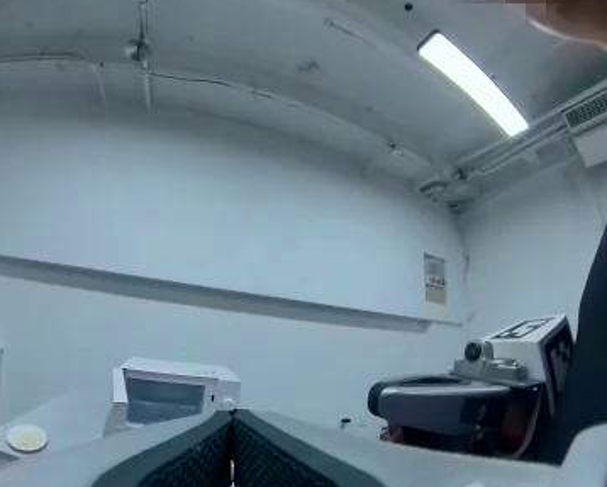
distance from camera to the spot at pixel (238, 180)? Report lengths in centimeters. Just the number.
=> 223.2
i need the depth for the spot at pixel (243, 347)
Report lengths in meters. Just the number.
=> 1.955
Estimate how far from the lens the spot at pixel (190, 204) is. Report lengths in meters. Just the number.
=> 1.964
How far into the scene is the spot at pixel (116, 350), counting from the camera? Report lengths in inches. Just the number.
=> 58.0
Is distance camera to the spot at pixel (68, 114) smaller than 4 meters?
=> yes
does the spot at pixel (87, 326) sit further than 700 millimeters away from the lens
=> yes
